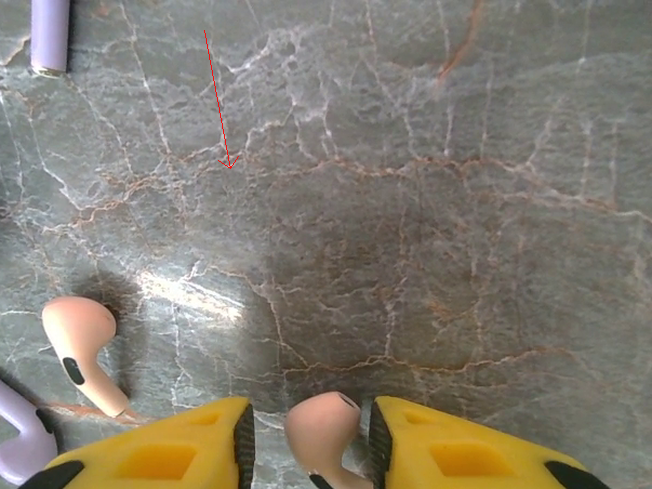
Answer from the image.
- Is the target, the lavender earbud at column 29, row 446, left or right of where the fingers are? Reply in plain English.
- Left, no doubt.
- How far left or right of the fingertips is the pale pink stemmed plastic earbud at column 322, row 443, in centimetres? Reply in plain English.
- About 0.2 centimeters right, I think.
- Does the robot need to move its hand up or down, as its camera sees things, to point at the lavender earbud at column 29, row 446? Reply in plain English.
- Down, in its own frame.
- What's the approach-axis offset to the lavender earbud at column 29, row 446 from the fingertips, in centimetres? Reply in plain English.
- Looks like 1.0 centimeters.
